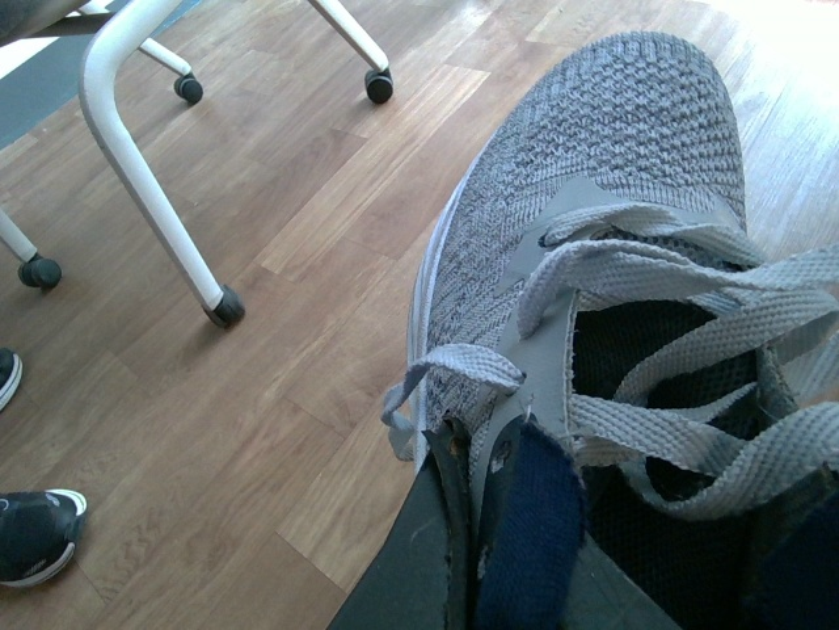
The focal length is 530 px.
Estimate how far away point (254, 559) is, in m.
0.580
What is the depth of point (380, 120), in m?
0.955
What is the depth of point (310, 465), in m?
0.616
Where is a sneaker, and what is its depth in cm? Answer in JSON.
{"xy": [45, 554], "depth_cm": 60.7}
